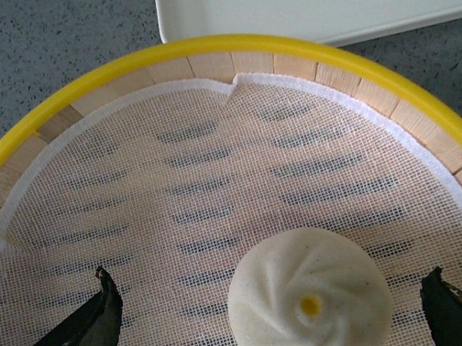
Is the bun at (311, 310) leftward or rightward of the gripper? right
